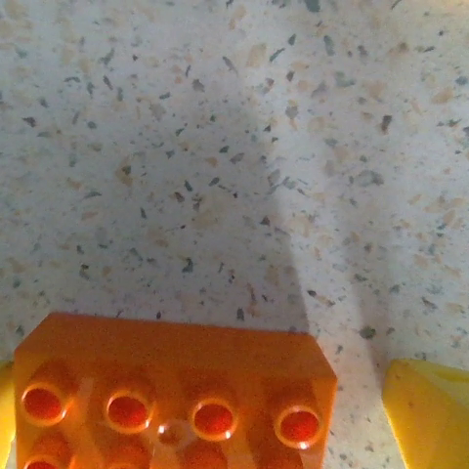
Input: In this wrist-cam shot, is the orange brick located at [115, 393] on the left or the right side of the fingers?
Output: Left
